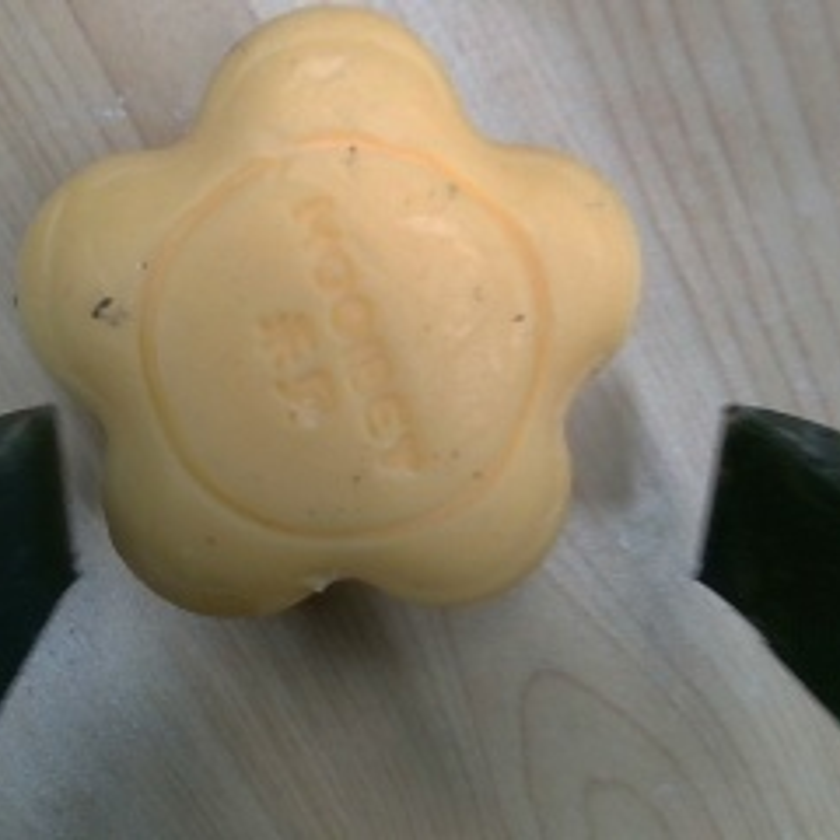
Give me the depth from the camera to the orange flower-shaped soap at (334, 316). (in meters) 0.063
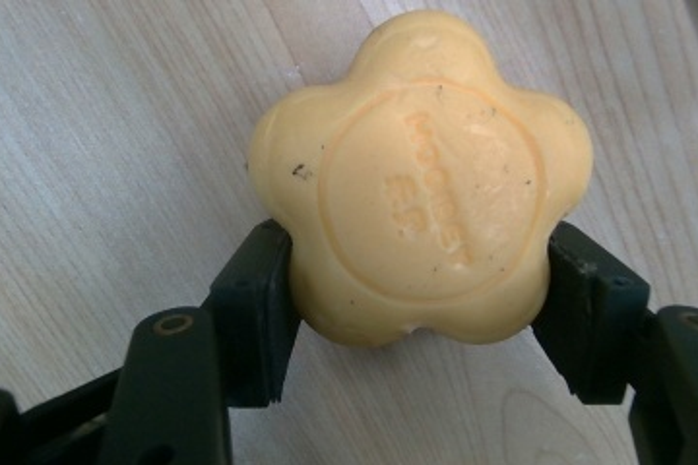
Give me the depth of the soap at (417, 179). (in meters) 0.062
